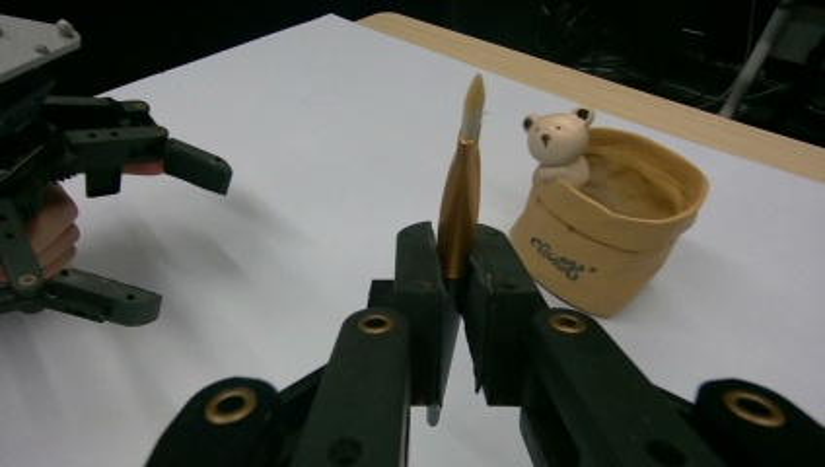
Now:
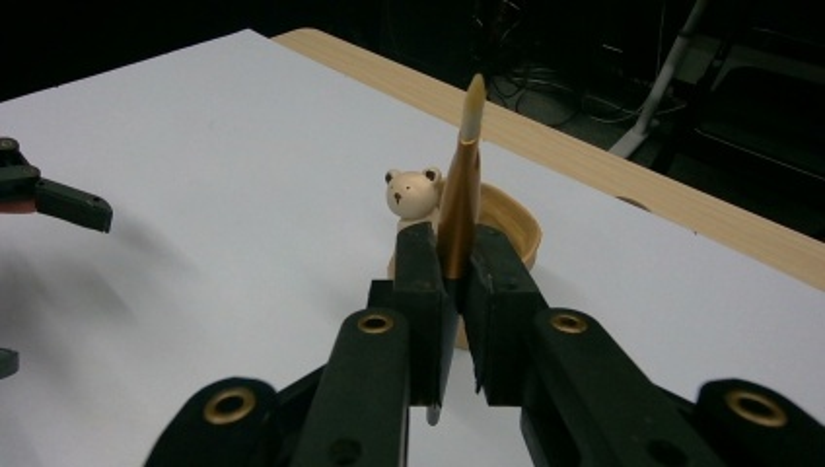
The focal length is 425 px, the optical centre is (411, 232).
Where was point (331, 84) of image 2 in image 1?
[419, 60]
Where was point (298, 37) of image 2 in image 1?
[380, 21]
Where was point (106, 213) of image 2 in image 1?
[226, 173]
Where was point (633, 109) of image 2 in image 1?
[717, 95]
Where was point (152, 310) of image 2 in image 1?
[266, 272]
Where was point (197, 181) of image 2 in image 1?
[297, 153]
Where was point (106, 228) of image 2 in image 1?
[223, 191]
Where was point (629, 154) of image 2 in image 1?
hidden
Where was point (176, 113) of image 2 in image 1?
[270, 92]
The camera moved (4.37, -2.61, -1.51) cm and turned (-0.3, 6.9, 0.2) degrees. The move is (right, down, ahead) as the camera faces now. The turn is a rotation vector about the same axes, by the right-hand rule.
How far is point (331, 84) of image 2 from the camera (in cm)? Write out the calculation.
Same point in image 1: (419, 60)
Lens distortion: small
With the camera's turn undone = (419, 60) rotated by (0.3, -6.9, -0.2) degrees = (367, 57)
Parallax in x = 367 - 331 = 36 px
Pixels from centre = 367 - 411 = -44 px
Depth = (focal length * move right - pixels from centre * move ahead) / parallax = (425 * 4.37 - (-44) * (-1.51)) / 36 = (1857.25 - 66.44) / 36 = 1790.81 / 36 = 49.7 cm
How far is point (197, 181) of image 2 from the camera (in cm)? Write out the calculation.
Same point in image 1: (297, 153)
Lens distortion: small
With the camera's turn undone = (297, 153) rotated by (0.3, -6.9, -0.2) degrees = (240, 148)
Parallax in x = 240 - 197 = 43 px
Pixels from centre = 240 - 411 = -171 px
Depth = (focal length * move right - pixels from centre * move ahead) / parallax = (425 * 4.37 - (-171) * (-1.51)) / 43 = (1857.25 - 258.21) / 43 = 1599.04 / 43 = 37.2 cm
